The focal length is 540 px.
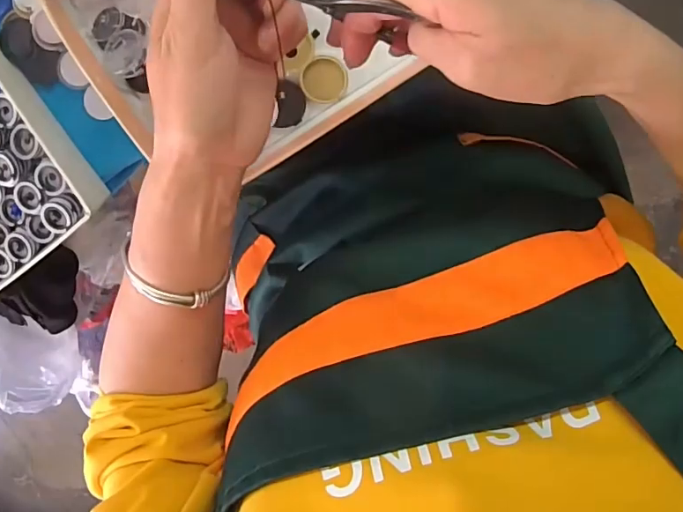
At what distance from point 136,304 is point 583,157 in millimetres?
348

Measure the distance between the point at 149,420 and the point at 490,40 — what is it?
265 mm

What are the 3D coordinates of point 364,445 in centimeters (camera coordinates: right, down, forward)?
(1.1, 7.7, 21.2)

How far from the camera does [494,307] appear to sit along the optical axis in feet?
0.812

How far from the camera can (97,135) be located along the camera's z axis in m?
0.357

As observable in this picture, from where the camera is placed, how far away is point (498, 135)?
1.365 ft

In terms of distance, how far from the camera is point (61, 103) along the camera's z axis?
34.2 cm

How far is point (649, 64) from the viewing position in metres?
0.196

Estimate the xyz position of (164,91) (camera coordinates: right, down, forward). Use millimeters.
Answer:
(-73, -68, 209)

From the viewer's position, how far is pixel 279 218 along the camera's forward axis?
1.544 feet

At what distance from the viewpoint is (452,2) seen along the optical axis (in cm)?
18.6

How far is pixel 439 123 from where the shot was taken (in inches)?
16.96

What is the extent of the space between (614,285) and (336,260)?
15.6cm

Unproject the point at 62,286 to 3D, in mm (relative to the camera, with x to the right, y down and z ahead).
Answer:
(-324, 44, 578)

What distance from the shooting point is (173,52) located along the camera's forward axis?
20.1 centimetres
